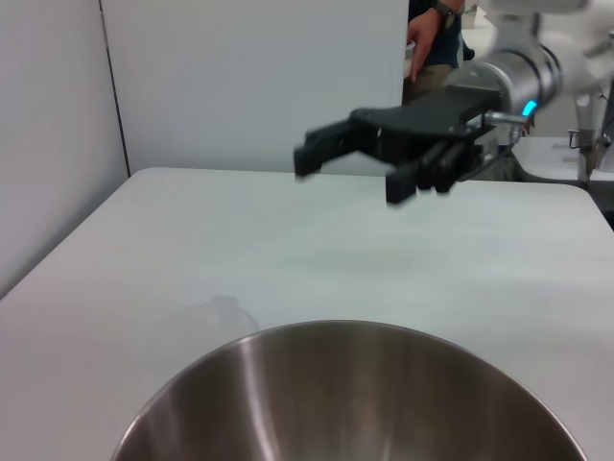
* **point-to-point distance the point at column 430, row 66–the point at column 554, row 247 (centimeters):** 72
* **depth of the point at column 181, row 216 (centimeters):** 69
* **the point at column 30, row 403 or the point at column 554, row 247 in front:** point at column 30, row 403
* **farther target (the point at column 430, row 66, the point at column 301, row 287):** point at column 430, row 66
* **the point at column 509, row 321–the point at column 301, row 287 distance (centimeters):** 19
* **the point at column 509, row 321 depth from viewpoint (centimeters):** 50
